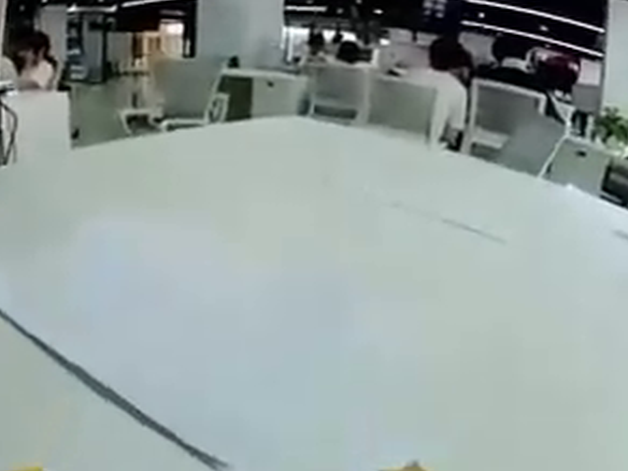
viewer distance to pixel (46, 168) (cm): 64.6
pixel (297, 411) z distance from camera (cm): 23.8
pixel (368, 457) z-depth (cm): 21.3
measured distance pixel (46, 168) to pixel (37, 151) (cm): 154.2
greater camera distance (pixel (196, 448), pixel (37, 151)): pixel (37, 151)
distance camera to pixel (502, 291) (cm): 42.0
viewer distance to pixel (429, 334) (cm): 33.2
